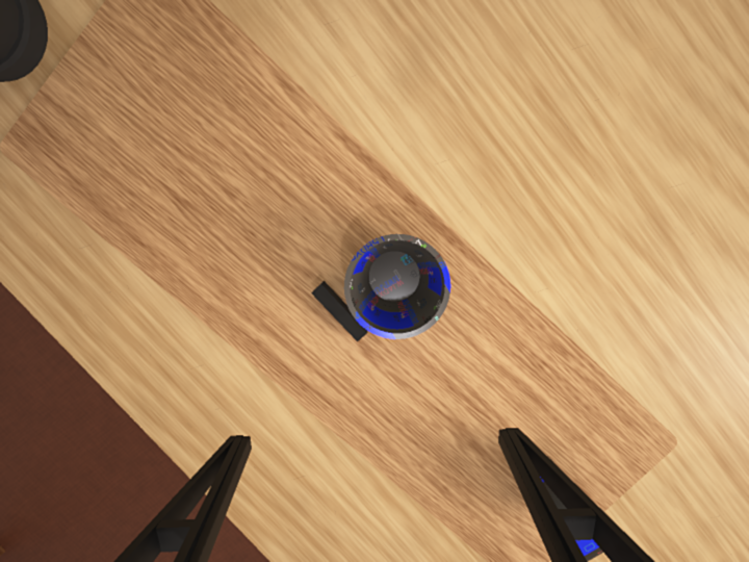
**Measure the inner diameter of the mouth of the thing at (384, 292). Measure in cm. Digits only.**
7.5

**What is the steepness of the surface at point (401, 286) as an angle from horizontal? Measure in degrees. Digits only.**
0

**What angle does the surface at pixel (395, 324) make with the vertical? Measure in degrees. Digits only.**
10

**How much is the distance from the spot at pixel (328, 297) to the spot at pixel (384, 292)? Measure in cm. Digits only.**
5.4

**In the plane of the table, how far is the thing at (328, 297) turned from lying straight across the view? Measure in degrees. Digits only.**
48

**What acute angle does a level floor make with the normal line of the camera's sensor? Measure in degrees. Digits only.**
81

